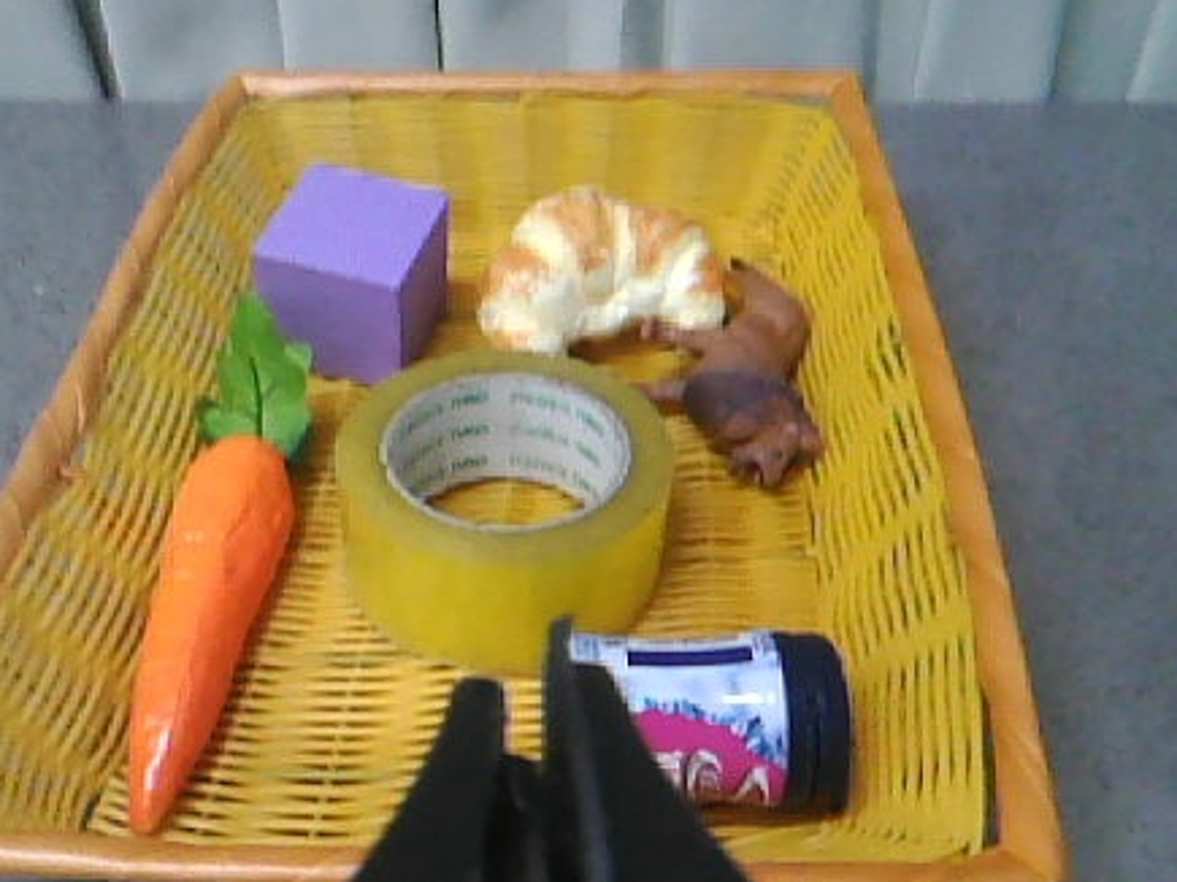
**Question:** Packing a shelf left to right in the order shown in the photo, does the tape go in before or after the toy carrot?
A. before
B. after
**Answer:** B. after

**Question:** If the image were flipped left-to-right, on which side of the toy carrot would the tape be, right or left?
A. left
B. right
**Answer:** A. left

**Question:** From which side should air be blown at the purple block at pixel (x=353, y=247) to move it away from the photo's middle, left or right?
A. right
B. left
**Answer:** A. right

